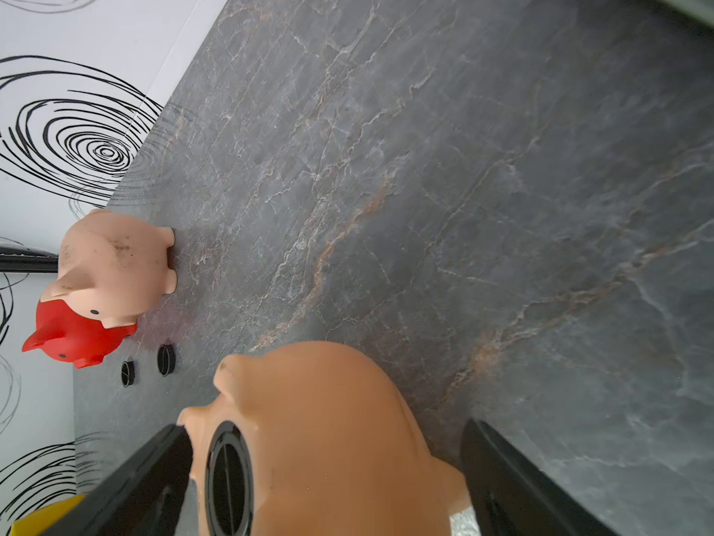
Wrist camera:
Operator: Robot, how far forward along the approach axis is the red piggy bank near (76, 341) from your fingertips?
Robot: ~0.234 metres.
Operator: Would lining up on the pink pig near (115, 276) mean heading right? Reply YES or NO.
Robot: NO.
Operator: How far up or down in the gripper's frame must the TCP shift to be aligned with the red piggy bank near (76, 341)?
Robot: Down: 0.159 metres.
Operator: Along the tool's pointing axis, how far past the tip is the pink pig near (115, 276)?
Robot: ~0.201 metres.
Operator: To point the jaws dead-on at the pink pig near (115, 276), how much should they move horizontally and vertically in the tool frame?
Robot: Left: 0.217 metres, then down: 0.054 metres.
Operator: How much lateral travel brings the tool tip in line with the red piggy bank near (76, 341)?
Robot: Left: 0.320 metres.
